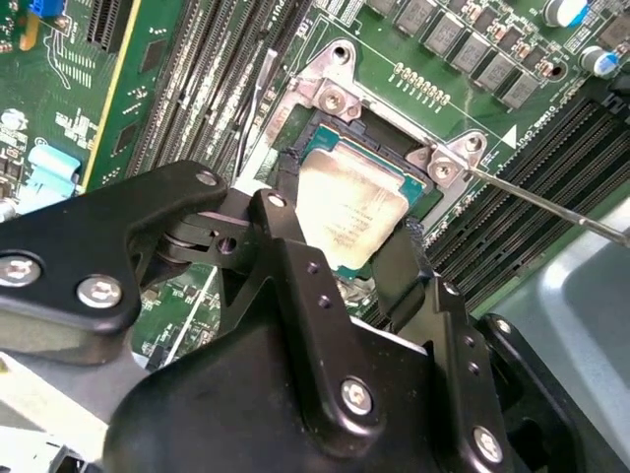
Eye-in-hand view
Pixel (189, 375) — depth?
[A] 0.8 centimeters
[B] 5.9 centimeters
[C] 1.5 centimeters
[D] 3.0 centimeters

B

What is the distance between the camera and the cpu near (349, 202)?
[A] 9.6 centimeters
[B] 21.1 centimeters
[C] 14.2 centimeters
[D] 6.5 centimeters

C

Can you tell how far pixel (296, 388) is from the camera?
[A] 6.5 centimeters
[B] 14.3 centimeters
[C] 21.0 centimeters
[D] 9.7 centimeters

A

